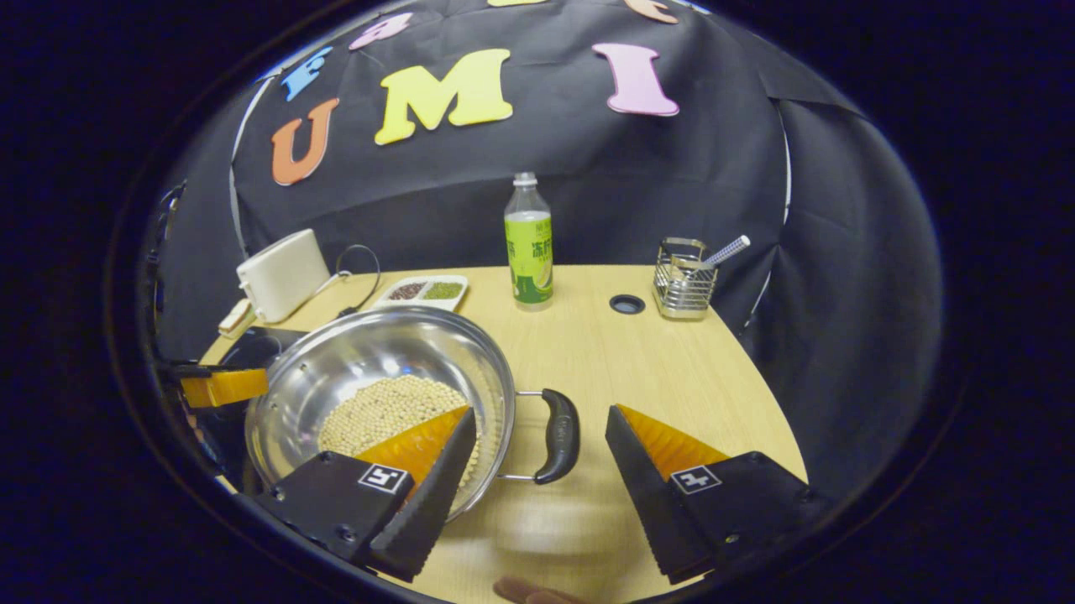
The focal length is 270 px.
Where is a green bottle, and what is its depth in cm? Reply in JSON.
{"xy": [527, 215], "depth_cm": 32.0}
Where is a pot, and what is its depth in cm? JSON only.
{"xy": [401, 341], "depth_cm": 27.0}
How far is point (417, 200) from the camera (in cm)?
56.9
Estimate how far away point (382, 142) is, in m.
0.471
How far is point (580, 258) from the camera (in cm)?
64.5
